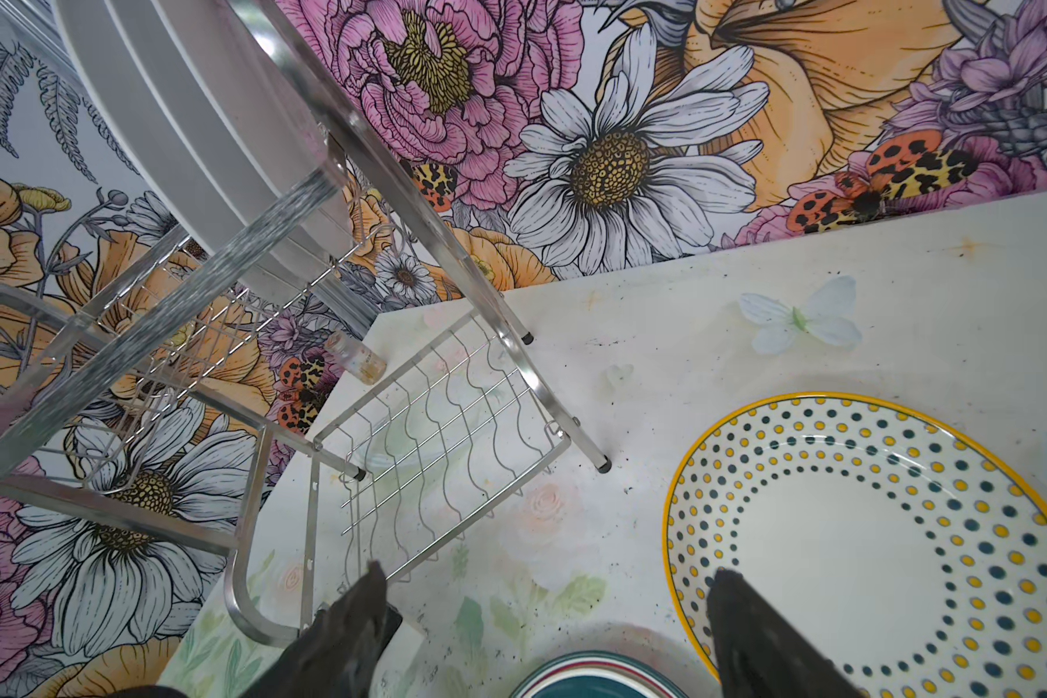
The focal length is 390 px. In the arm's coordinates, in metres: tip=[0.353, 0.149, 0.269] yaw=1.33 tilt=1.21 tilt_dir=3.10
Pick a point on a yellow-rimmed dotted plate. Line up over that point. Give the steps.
Yellow-rimmed dotted plate: at (875, 521)
Where the gripper would land: (724, 675)
Offset right in the image: about 0.122 m
Offset up in the image: about 0.075 m
Image right, in the arm's axes = (cos(yaw), sin(yaw)) = (cos(1.33), sin(1.33)) = (0.238, 0.971)
Image up, in the arm's axes = (-sin(yaw), cos(yaw)) = (-0.971, 0.238)
Move = offset right * image right + offset up * image up = 0.122 * (0.238, 0.971) + 0.075 * (-0.971, 0.238) = (-0.044, 0.136) m
Goal = tip + move = (0.353, 0.149) + (-0.044, 0.136) = (0.309, 0.285) m
Distance to move = sqrt((-0.044)^2 + 0.136^2) = 0.143 m
Lined up already (within 0.02 m)? 0.143 >= 0.02, so no
